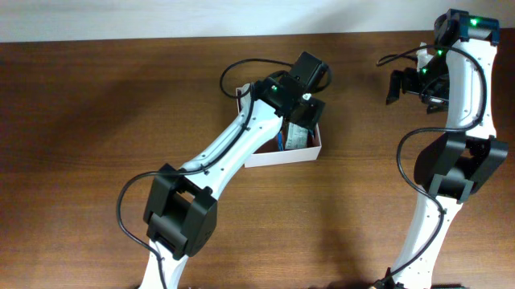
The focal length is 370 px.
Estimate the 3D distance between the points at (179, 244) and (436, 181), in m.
0.42
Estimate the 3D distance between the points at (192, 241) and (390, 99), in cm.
55.5
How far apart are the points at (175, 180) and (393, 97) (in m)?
0.54
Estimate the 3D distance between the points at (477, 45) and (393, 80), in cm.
21.2
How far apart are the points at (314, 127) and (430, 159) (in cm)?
24.8
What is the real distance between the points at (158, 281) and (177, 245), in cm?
12.0
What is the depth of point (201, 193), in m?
0.48
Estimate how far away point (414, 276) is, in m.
0.67
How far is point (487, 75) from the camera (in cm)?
59.5
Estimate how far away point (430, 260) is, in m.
0.66
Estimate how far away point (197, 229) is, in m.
0.49
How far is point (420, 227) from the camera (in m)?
0.64
